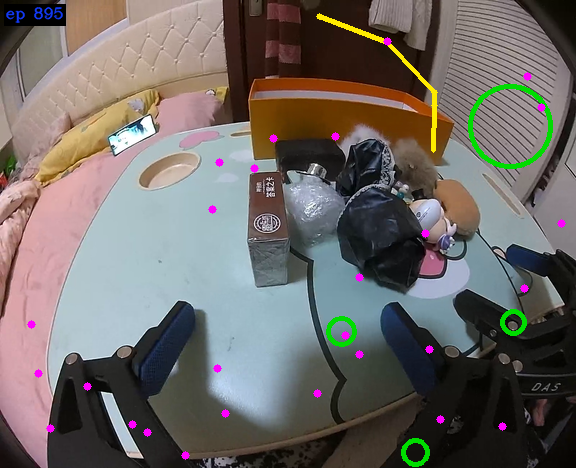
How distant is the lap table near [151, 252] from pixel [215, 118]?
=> 646 millimeters
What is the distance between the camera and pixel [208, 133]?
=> 281 millimeters
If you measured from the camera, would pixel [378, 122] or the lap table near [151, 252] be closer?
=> the lap table near [151, 252]
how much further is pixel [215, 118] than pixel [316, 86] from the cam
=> 363 millimeters
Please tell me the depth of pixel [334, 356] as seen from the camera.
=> 98 millimeters
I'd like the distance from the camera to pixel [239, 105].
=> 755 millimeters
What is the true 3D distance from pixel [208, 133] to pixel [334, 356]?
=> 314 millimeters
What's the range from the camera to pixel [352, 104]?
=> 173 millimeters
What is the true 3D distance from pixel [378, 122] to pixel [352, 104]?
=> 35 millimeters
